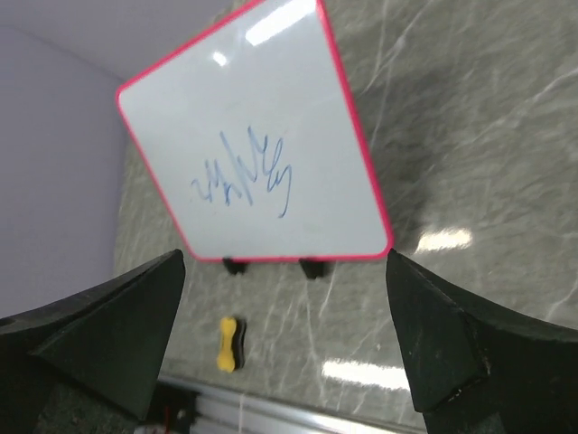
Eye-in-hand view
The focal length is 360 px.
Q1. What's the end-to-end length of the eraser?
A1. 3.0 inches

Q2. To pick up the eraser, how wide is it across?
A2. 1.3 inches

Q3. What is the distance between the camera and the whiteboard?
A3. 15.6 inches

Q4. What's the depth to the eraser?
A4. 20.0 inches

